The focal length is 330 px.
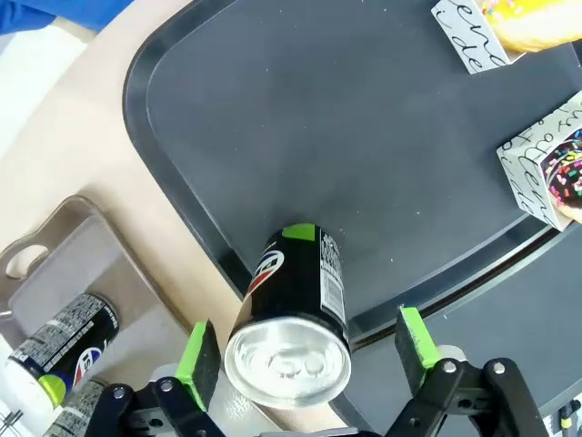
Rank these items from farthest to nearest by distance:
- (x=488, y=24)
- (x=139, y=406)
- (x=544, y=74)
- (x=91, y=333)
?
(x=91, y=333) → (x=544, y=74) → (x=488, y=24) → (x=139, y=406)

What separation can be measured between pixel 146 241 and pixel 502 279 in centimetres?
28.4

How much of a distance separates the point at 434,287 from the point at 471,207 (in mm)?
66

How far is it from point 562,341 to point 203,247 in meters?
0.359

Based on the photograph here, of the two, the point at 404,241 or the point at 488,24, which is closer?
the point at 488,24

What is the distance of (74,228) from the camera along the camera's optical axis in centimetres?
24.2

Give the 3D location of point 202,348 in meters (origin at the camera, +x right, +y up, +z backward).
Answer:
(-0.035, -0.050, -0.122)

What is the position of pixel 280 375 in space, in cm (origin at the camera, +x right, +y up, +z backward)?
(-0.4, -6.1, -12.3)

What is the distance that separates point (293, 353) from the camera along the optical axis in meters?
0.121

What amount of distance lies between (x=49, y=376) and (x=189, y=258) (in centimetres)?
14.1

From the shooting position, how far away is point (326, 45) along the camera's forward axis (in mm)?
185

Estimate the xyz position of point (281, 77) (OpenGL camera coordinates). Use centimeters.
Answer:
(-0.6, 9.1, -19.4)

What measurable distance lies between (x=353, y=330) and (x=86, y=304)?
224 mm

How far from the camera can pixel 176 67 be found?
197 millimetres

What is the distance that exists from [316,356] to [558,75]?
254 millimetres

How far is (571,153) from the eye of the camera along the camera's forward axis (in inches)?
5.65

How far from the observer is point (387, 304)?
23.8 cm

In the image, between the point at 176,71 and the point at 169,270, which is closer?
the point at 176,71

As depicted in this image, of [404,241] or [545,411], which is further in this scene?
[545,411]

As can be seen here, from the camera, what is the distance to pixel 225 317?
256 mm

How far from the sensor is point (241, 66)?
194mm

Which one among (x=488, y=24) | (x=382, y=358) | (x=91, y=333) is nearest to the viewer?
(x=488, y=24)

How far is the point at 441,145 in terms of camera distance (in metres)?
0.198
